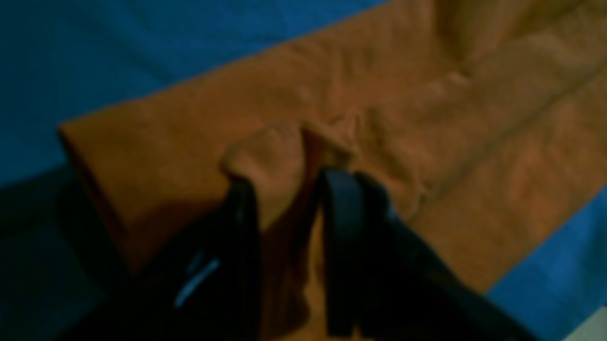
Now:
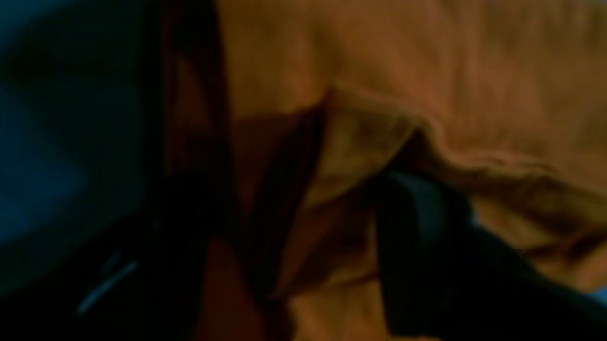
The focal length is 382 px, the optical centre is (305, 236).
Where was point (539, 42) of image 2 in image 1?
[435, 52]
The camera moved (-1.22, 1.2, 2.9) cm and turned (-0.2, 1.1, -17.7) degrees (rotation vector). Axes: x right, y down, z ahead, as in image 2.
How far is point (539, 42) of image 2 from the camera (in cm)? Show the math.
Same point in image 1: (435, 52)
Lens distortion: small
Without the rotation = (435, 52) rotated by (0.2, -1.1, 17.7) degrees = (477, 99)
Disparity in x = 477 - 539 = -62 px
Pixels from centre = 477 - 305 = 172 px
Depth = (focal length * move right - pixels from centre * move ahead) / disparity = (382 * (-1.22) - 172 * 2.9) / (-62) = (-466.04 - 498.8) / (-62) = -964.84 / (-62) = 15.6 cm
